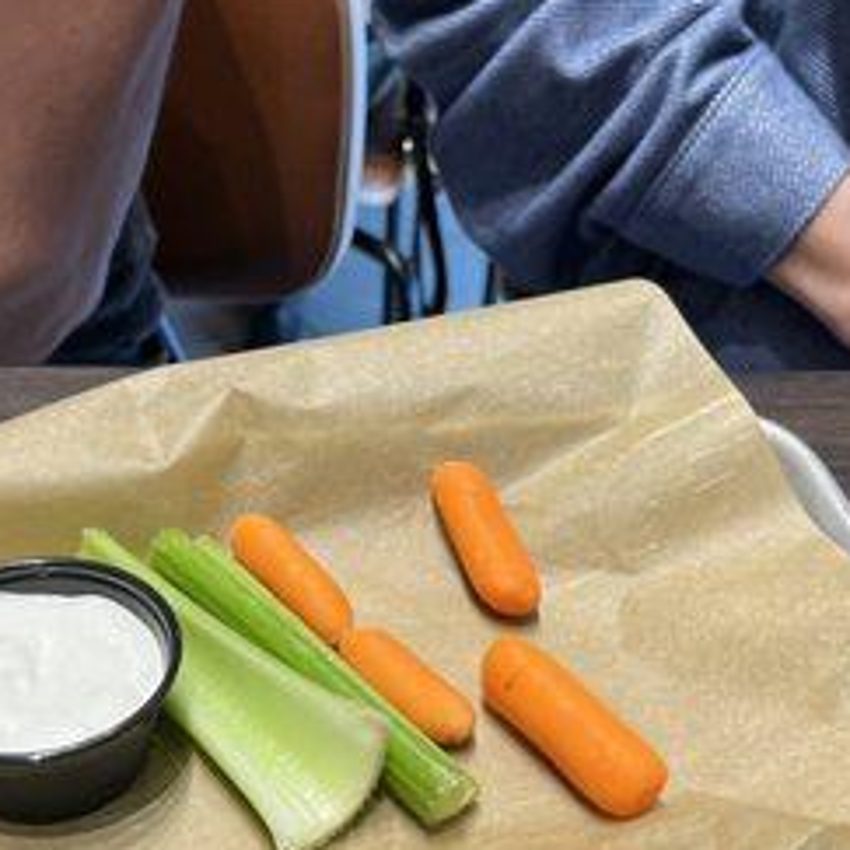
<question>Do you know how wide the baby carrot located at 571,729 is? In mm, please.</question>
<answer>16</answer>
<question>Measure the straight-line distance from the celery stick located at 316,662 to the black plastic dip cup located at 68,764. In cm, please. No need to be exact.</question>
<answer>7</answer>
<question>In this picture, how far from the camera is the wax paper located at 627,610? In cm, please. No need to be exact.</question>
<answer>58</answer>
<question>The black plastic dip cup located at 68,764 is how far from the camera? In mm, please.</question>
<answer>511</answer>
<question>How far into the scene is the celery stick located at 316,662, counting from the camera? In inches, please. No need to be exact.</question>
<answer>22</answer>
